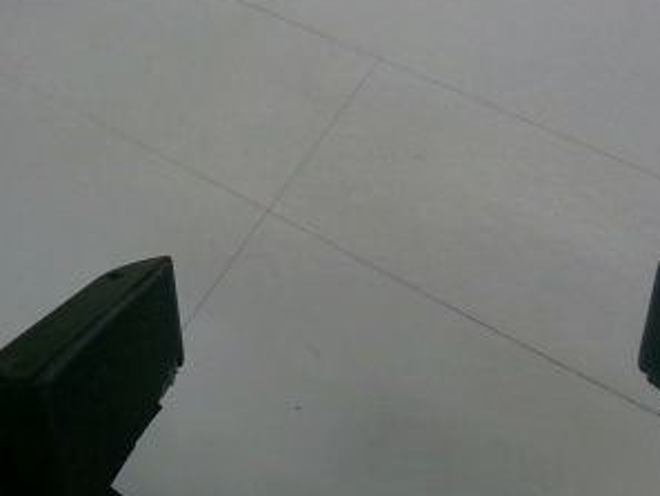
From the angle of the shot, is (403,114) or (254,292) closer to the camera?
(254,292)

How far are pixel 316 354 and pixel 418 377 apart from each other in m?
0.037

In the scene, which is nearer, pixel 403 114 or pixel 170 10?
pixel 403 114

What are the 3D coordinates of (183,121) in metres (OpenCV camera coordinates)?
(-0.065, -0.057, 0.220)

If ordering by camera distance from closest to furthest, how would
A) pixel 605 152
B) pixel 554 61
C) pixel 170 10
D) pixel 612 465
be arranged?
pixel 612 465 < pixel 605 152 < pixel 554 61 < pixel 170 10

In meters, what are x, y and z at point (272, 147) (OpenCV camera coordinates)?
(-0.025, -0.043, 0.212)

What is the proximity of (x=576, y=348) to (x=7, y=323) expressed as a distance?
8.30 inches

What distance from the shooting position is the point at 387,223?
19.4 cm

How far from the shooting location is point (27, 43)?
0.245 metres

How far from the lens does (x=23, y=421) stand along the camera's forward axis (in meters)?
0.059

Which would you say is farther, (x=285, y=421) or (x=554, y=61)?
(x=554, y=61)

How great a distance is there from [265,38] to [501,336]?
17.6cm

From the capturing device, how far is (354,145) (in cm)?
20.9

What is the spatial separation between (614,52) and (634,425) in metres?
0.170

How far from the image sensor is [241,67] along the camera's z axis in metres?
0.231

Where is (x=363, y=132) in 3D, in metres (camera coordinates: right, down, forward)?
(0.015, -0.051, 0.212)

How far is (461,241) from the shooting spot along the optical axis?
18.9 cm

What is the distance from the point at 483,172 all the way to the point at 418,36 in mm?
80

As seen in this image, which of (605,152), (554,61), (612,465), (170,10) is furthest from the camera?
(170,10)

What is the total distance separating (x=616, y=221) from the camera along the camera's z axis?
0.187 meters

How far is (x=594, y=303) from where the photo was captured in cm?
17.5

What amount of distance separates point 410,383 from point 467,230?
6.5cm

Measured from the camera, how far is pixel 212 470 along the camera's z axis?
0.535 feet
